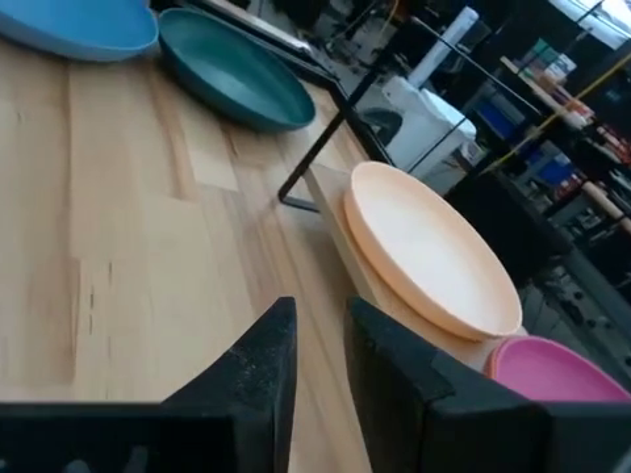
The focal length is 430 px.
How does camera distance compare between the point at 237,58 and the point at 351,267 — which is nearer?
the point at 351,267

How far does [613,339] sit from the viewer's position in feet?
8.273

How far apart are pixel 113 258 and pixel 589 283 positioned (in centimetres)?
285.3

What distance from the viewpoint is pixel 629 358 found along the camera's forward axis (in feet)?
8.046

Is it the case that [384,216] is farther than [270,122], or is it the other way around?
[270,122]

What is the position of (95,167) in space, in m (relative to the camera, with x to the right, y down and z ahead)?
(-0.150, -0.047, 0.279)

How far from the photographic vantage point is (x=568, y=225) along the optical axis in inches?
108.43

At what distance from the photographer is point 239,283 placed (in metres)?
0.291

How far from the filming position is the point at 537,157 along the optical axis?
3.208 meters

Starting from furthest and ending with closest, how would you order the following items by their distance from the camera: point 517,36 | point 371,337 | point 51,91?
point 517,36
point 51,91
point 371,337

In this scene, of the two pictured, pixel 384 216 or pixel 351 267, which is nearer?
pixel 351 267

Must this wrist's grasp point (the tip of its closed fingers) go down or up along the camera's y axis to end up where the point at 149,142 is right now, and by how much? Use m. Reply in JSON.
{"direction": "up", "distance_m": 0.094}

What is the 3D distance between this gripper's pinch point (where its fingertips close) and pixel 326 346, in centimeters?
20.1

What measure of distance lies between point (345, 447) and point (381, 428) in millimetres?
195

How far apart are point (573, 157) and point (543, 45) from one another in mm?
1499

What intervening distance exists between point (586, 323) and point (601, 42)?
204.7cm

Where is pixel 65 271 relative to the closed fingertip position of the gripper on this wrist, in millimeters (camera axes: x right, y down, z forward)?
(-136, -1, 107)

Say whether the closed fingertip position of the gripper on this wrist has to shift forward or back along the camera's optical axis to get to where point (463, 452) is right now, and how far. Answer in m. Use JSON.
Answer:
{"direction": "back", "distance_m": 0.057}

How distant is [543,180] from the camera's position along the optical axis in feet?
10.385

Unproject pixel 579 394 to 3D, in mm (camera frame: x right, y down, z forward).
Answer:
(188, 113, 316)

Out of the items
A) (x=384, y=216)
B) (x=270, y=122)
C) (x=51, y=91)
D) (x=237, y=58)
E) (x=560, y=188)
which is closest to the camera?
(x=51, y=91)

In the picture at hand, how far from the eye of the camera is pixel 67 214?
0.790 ft

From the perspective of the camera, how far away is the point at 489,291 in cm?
37.1

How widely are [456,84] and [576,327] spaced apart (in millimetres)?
2922

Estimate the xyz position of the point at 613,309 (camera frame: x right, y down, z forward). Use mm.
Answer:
(1654, 407, 2480)

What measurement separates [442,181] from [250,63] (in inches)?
106.96

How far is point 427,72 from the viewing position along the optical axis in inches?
171.12
